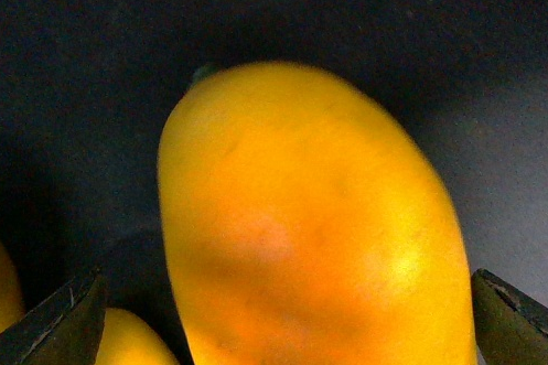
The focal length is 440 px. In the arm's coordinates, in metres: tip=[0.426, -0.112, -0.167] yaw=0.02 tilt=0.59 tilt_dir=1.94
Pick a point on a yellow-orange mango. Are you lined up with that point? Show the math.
Yellow-orange mango: pixel (317, 268)
Spot straight below the gripper: (285, 282)
Error right in the image ≈ 0.009 m
Error up in the image ≈ 0.008 m
Image right, in the arm's axes = (cos(yaw), sin(yaw)) = (cos(0.02), sin(0.02)) = (1.000, 0.020)
Image up, in the arm's axes = (-sin(yaw), cos(yaw)) = (-0.020, 1.000)
Move = error right · image right + error up · image up = 0.009 · (1.000, 0.020) + 0.008 · (-0.020, 1.000) = (0.009, 0.008) m
Goal = tip + move = (0.426, -0.112) + (0.009, 0.008) = (0.435, -0.104) m
Length of the move = √(0.009² + 0.008²) = 0.012 m
Lined up (within 0.02 m)? 0.012 < 0.02, so yes
